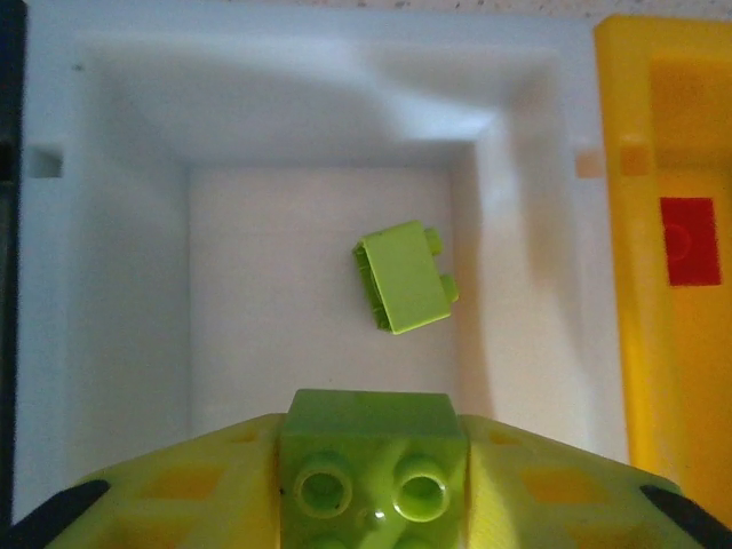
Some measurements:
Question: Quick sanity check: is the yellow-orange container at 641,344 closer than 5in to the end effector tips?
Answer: Yes.

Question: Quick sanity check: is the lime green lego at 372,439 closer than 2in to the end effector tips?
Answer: Yes.

